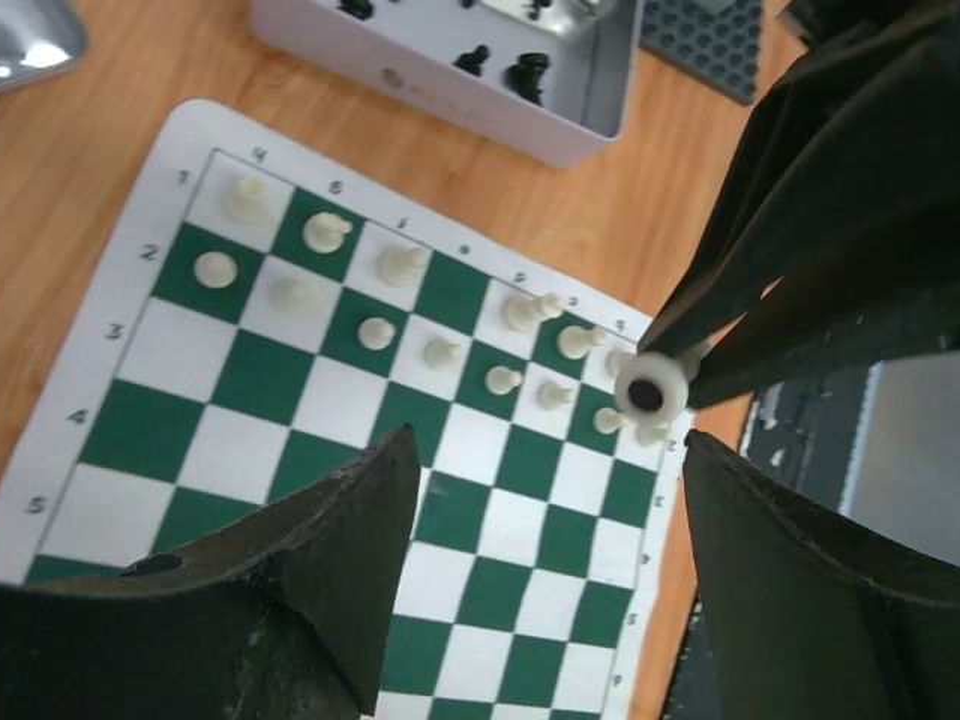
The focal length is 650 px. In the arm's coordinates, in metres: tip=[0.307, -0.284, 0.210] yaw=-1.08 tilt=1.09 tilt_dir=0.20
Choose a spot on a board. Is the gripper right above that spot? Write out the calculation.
Board: at (215, 396)
Spot straight below the gripper: (356, 442)
Error right in the picture ≈ -0.064 m
Error up in the picture ≈ 0.020 m
Picture right, in the arm's axes = (cos(yaw), sin(yaw)) = (cos(-1.08), sin(-1.08)) = (0.471, -0.882)
Picture up, in the arm's axes = (-sin(yaw), cos(yaw)) = (0.882, 0.471)
Move = error right × picture right + error up × picture up = -0.064 × (0.471, -0.882) + 0.020 × (0.882, 0.471) = (-0.013, 0.066) m
New position = tip + move = (0.307, -0.284) + (-0.013, 0.066) = (0.294, -0.218) m
Distance to move = √((-0.013)² + 0.066²) = 0.067 m
Lined up (within 0.02 m)? 0.067 ≥ 0.02, so no
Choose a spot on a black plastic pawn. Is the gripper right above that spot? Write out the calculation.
Black plastic pawn: at (480, 51)
Spot straight below the gripper: (356, 442)
Error right in the picture ≈ 0.050 m
Error up in the picture ≈ 0.212 m
Picture right, in the arm's axes = (cos(yaw), sin(yaw)) = (cos(-1.08), sin(-1.08)) = (0.471, -0.882)
Picture up, in the arm's axes = (-sin(yaw), cos(yaw)) = (0.882, 0.471)
Move = error right × picture right + error up × picture up = 0.050 × (0.471, -0.882) + 0.212 × (0.882, 0.471) = (0.211, 0.056) m
New position = tip + move = (0.307, -0.284) + (0.211, 0.056) = (0.518, -0.228) m
Distance to move = √(0.211² + 0.056²) = 0.218 m
Lined up (within 0.02 m)? 0.218 ≥ 0.02, so no
